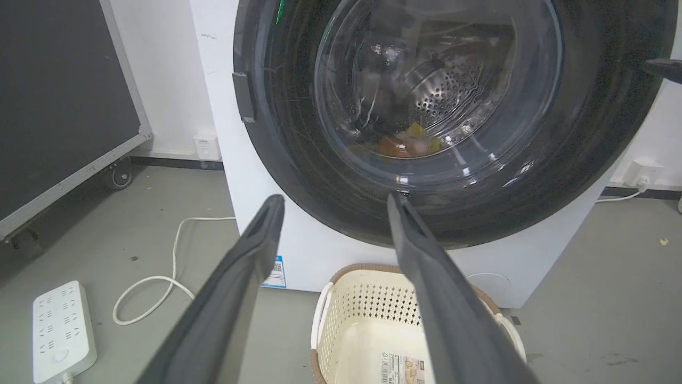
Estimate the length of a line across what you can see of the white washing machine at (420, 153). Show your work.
Real span ≈ 55.4 cm
Endpoints: (222, 153), (620, 153)
Span in the image = 620 - 222 = 398 px
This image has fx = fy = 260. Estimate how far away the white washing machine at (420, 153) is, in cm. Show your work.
Depth = focal length × real span / span in the image = 260 × 55.4 / 398 = 36.2 cm
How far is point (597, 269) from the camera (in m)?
0.70
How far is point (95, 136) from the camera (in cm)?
81.9
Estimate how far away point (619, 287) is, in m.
0.65
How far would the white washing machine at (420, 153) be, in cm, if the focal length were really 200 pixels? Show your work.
Depth = focal length × real span / span in the image = 200 × 55.4 / 398 = 27.8 cm
